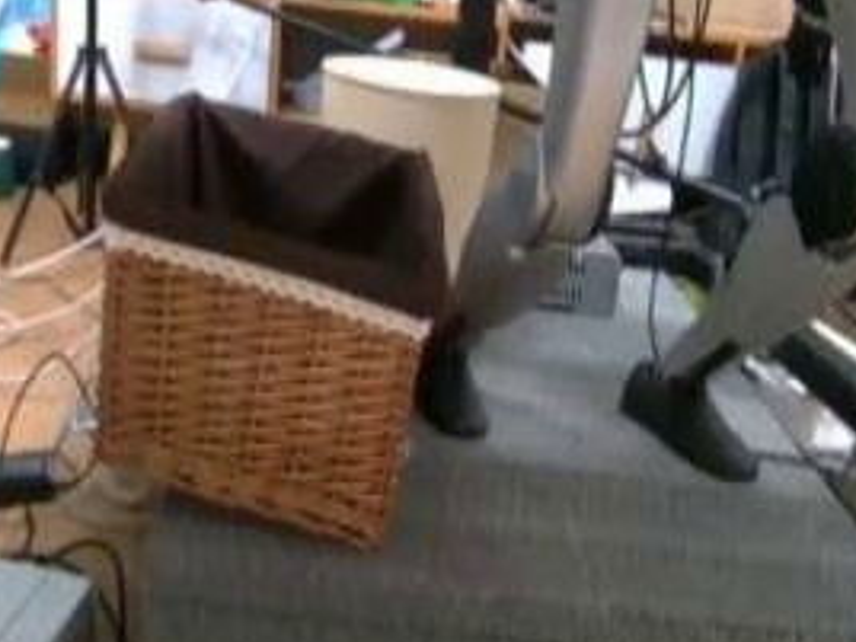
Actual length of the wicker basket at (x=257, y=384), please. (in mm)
Around 284 mm.
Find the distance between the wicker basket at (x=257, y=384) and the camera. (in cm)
Around 94.6 cm.
